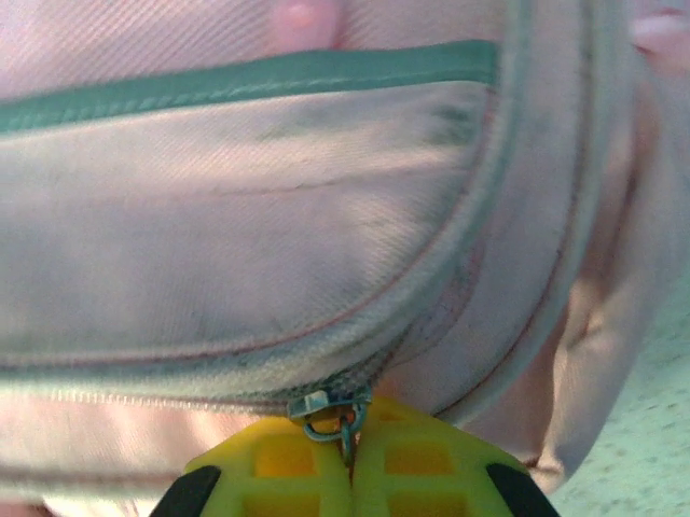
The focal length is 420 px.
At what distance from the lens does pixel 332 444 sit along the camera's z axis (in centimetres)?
7.0

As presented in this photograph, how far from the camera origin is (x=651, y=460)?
16.8 centimetres

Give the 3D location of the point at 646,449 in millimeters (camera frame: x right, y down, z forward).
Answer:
(121, 75, 168)

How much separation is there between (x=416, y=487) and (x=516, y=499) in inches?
0.51

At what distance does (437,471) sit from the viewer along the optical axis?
70 millimetres

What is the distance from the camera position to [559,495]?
0.172 m

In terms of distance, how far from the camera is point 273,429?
75 millimetres

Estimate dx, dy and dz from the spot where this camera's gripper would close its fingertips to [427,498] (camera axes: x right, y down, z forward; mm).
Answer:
(10, -2, -35)

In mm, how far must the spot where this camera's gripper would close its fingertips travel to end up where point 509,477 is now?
41

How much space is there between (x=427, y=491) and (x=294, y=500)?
0.018 metres

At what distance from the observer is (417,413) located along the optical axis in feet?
0.260

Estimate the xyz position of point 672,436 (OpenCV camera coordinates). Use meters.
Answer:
(0.130, 0.070, 0.167)

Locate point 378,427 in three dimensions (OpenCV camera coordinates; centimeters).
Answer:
(0.6, 3.0, 7.6)

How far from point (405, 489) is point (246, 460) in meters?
0.025

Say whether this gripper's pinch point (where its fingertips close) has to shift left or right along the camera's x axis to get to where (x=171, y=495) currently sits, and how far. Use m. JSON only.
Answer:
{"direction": "left", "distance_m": 0.025}

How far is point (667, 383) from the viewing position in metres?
0.170

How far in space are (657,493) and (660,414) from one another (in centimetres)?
3.1

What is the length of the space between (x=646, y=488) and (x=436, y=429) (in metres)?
0.152

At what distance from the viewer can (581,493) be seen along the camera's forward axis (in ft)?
0.559

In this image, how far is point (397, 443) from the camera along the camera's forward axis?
0.071 meters
